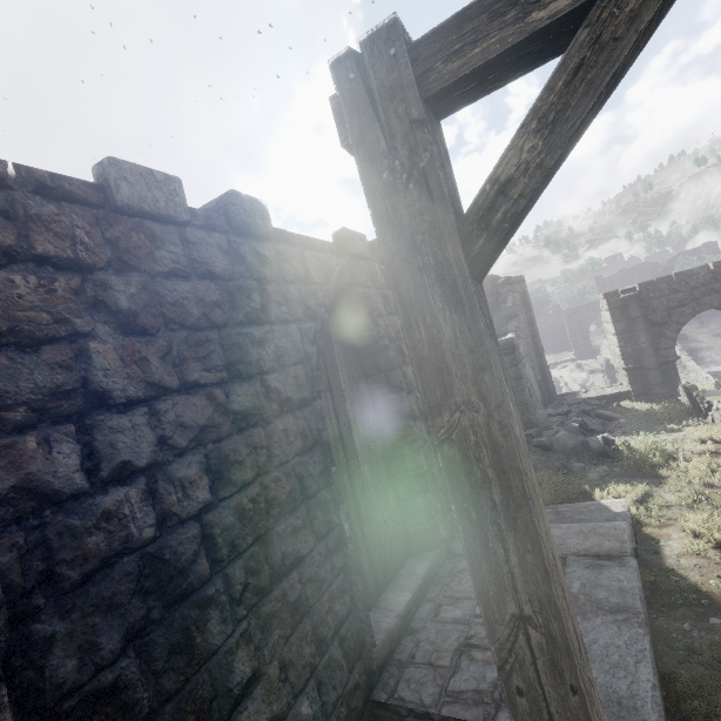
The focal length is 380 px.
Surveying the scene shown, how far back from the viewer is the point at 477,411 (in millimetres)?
1301

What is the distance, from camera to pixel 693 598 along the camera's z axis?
14.9ft

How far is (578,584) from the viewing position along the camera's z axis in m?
4.28

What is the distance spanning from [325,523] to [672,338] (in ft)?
66.6

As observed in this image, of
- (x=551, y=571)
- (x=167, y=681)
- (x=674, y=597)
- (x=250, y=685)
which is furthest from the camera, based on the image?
(x=674, y=597)

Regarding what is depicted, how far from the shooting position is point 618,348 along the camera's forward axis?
1858cm

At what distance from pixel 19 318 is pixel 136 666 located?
1.91 meters

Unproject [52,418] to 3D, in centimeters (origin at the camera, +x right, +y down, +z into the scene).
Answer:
(-158, 30, 193)

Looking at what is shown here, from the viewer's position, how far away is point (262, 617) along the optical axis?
277 cm

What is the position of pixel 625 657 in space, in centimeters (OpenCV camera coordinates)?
(231, 259, 325)

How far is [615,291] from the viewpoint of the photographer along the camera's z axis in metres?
18.1

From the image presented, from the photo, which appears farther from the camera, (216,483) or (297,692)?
(297,692)

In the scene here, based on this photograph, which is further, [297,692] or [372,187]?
[297,692]

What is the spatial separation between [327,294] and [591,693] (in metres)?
3.75

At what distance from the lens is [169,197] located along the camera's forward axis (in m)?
2.72

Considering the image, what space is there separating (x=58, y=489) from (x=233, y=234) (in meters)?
2.27

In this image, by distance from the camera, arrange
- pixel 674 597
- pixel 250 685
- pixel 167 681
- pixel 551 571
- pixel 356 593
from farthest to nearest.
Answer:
pixel 674 597
pixel 356 593
pixel 250 685
pixel 167 681
pixel 551 571

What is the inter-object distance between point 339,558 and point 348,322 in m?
2.85

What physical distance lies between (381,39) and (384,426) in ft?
15.3

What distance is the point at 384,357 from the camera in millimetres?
5393

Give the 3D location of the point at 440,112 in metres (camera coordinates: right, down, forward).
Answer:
(0.30, -0.92, 1.40)

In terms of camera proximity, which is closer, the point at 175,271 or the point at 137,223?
the point at 137,223

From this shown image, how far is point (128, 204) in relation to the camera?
8.01 feet
